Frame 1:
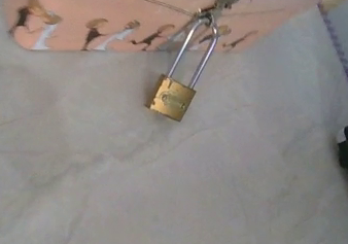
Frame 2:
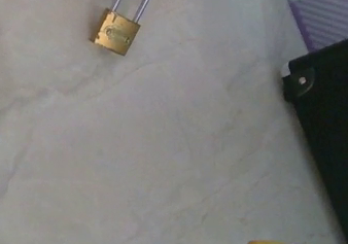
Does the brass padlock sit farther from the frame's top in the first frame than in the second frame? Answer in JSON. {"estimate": "yes"}
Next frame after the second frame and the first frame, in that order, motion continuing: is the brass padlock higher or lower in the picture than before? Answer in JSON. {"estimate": "lower"}
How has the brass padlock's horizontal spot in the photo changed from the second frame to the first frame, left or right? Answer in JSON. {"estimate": "right"}
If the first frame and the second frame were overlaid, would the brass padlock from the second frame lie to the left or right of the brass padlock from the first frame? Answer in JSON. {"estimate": "left"}
